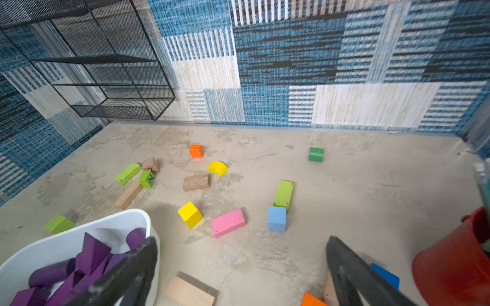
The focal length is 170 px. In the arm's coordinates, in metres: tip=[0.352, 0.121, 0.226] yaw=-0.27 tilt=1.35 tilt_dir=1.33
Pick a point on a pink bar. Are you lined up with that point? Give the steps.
Pink bar: at (230, 221)
Going straight down, the gripper lands: below the picture
Offset right in the picture ≈ -0.053 m
Offset up in the picture ≈ 0.132 m
Picture right, in the arm's axes = (cos(yaw), sin(yaw)) = (cos(-0.27), sin(-0.27)) = (0.964, -0.267)
Picture up, in the arm's axes = (-sin(yaw), cos(yaw)) = (0.267, 0.964)
Move = offset right × picture right + offset up × picture up = -0.053 × (0.964, -0.267) + 0.132 × (0.267, 0.964) = (-0.016, 0.141) m
New position = tip + move = (0.352, 0.121) + (-0.016, 0.141) = (0.336, 0.262) m
Distance to move = √((-0.016)² + 0.141²) = 0.142 m
Lined up (within 0.02 m)? 0.142 ≥ 0.02, so no
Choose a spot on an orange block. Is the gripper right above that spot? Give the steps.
Orange block: at (196, 150)
Going straight down, the gripper lands: below the picture
Offset right in the picture ≈ -0.154 m
Offset up in the picture ≈ 0.323 m
Picture right, in the arm's axes = (cos(yaw), sin(yaw)) = (cos(-0.27), sin(-0.27)) = (0.964, -0.267)
Picture up, in the arm's axes = (-sin(yaw), cos(yaw)) = (0.267, 0.964)
Move = offset right × picture right + offset up × picture up = -0.154 × (0.964, -0.267) + 0.323 × (0.267, 0.964) = (-0.062, 0.352) m
New position = tip + move = (0.352, 0.121) + (-0.062, 0.352) = (0.290, 0.473) m
Distance to move = √((-0.062)² + 0.352²) = 0.357 m
Lined up (within 0.02 m)? 0.357 ≥ 0.02, so no
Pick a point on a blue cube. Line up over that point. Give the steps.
Blue cube: at (276, 221)
Going straight down, the gripper lands: below the picture
Offset right in the picture ≈ 0.031 m
Offset up in the picture ≈ 0.117 m
Picture right, in the arm's axes = (cos(yaw), sin(yaw)) = (cos(-0.27), sin(-0.27)) = (0.964, -0.267)
Picture up, in the arm's axes = (-sin(yaw), cos(yaw)) = (0.267, 0.964)
Move = offset right × picture right + offset up × picture up = 0.031 × (0.964, -0.267) + 0.117 × (0.267, 0.964) = (0.061, 0.105) m
New position = tip + move = (0.352, 0.121) + (0.061, 0.105) = (0.413, 0.226) m
Distance to move = √(0.061² + 0.105²) = 0.121 m
Lined up already (within 0.02 m)? 0.121 ≥ 0.02, so no
